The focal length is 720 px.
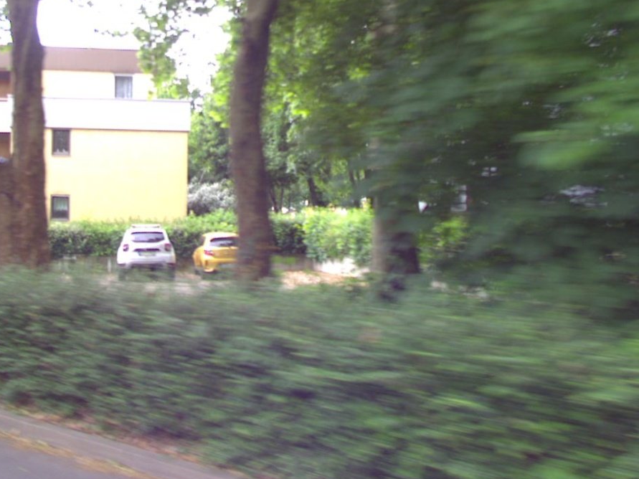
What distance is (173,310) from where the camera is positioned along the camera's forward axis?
468 cm

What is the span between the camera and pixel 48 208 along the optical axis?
8544 millimetres

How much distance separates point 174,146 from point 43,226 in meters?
21.8

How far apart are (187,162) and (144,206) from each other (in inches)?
102

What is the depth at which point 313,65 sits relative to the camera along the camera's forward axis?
7.94 m

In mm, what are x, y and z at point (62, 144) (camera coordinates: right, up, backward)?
(-10675, 3865, -28402)

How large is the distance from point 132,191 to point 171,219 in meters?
2.02

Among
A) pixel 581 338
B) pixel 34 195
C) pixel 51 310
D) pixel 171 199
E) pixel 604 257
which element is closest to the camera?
pixel 581 338

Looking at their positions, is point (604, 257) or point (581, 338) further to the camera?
point (604, 257)

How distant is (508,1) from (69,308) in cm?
340

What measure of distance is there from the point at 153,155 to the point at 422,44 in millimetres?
25231

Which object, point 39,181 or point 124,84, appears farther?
point 124,84

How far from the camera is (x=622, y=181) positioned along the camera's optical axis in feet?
14.4

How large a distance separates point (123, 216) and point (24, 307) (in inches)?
963

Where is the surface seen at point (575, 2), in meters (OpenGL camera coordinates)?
(0.89, 0.83, -2.80)

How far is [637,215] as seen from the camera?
14.7ft

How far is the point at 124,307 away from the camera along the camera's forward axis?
471 cm

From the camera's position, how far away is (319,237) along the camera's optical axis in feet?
85.4

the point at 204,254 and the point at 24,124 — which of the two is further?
the point at 204,254

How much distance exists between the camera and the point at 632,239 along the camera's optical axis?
14.5 ft

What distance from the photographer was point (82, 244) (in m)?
5.61

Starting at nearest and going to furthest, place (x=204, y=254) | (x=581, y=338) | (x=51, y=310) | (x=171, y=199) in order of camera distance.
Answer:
1. (x=581, y=338)
2. (x=51, y=310)
3. (x=204, y=254)
4. (x=171, y=199)

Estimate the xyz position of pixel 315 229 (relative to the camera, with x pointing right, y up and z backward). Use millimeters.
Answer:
(-252, 382, -26242)
